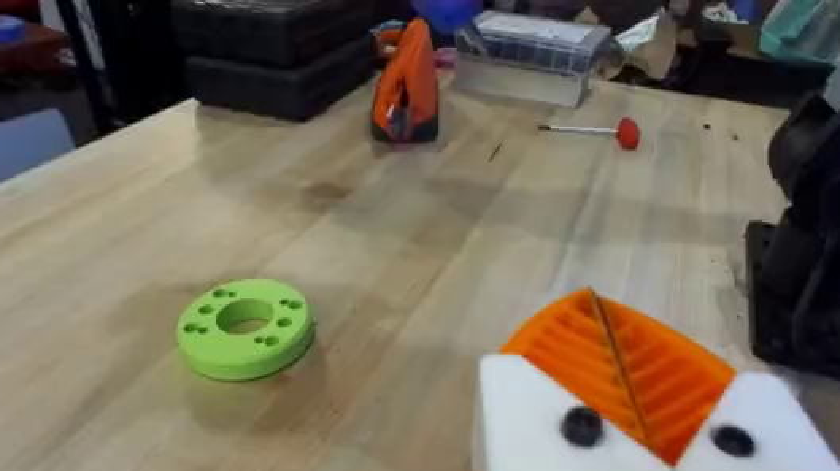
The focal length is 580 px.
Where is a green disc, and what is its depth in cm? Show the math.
Position in the image: (246, 332)
Opposite edges: (185, 359), (305, 299)
Span in pixels = sqrt((305 - 185)**2 + (359 - 299)**2) = 134 px
Real span ~ 8.7 cm
Depth = focal length * real span / span in pixels = 580 * 8.7 / 134 = 37.7 cm
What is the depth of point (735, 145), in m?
0.740
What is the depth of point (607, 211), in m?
0.586
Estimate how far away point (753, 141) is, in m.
0.753
